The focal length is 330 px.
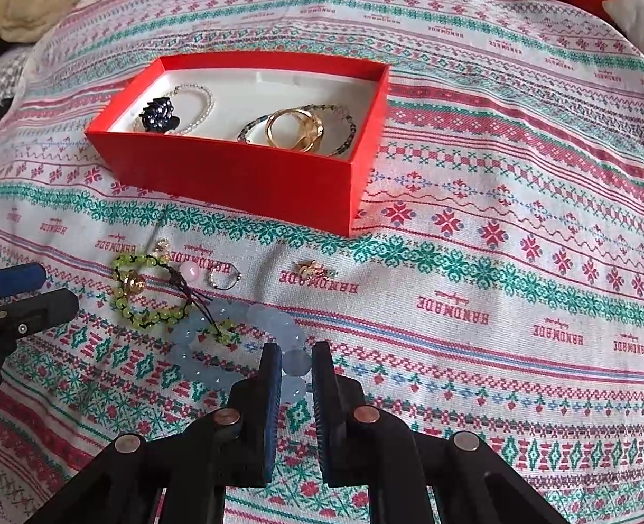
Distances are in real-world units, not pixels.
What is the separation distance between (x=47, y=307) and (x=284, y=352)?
4.87 inches

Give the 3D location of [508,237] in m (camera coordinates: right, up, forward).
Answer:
(0.110, 0.015, 0.168)

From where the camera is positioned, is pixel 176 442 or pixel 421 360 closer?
pixel 176 442

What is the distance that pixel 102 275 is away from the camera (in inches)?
7.03

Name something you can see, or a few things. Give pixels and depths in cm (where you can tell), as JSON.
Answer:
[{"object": "green bead bracelet", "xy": [138, 304]}, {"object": "gold earring", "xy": [313, 270], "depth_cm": 17.0}, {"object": "patterned cloth", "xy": [519, 251], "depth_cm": 16.6}, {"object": "pale blue bead bracelet", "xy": [223, 330]}, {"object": "small ring", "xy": [224, 277]}, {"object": "red box", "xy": [254, 174], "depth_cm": 15.7}]

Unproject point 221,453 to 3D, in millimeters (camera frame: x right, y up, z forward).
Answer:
(-23, -46, 65)

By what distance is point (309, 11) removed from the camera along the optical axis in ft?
0.96

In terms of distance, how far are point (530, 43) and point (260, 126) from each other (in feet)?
1.14

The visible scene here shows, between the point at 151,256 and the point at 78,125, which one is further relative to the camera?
the point at 78,125

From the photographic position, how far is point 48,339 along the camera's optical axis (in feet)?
0.49

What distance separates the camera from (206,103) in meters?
0.19

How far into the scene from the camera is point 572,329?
14.8cm

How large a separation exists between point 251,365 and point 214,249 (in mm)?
70

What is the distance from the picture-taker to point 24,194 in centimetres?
19.8

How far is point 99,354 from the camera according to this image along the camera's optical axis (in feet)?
0.50

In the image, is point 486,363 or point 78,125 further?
point 78,125

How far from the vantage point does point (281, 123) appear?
0.584 ft

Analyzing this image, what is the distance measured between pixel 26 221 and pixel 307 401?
27.3 centimetres
